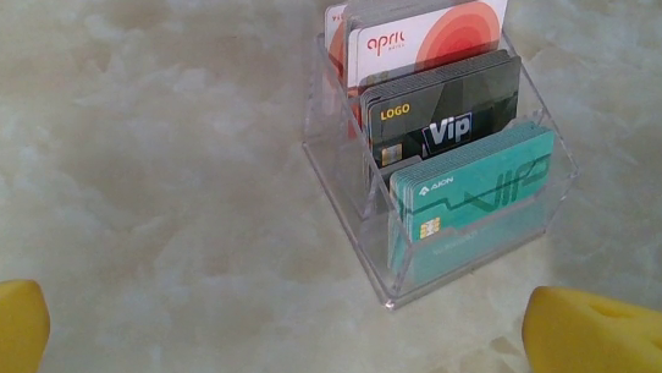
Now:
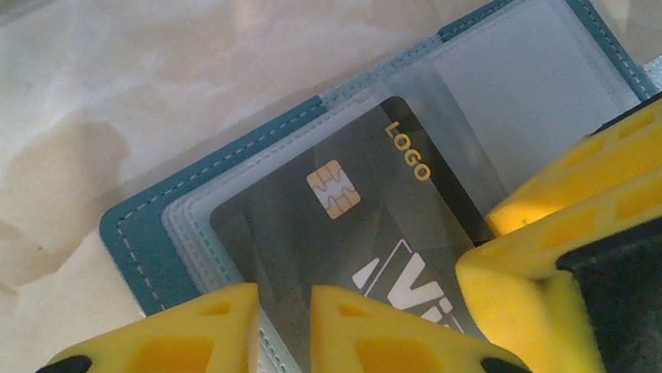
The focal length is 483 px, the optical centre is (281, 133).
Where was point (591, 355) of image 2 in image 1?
out of view
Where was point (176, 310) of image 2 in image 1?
on the gripper
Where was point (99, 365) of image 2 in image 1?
on the gripper
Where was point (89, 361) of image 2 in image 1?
on the gripper
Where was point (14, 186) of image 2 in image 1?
[516, 332]
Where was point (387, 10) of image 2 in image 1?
out of view
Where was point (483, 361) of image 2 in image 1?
on the gripper
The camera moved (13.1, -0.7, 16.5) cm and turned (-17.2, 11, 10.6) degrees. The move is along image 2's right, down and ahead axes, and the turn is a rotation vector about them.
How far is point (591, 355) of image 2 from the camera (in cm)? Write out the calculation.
In image 1: out of view, so can't triangulate
Depth by eye ≈ 6.6 cm
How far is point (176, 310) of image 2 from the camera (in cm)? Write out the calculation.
In image 1: it moves with the camera, so can't triangulate
Depth by eye ≈ 7.9 cm
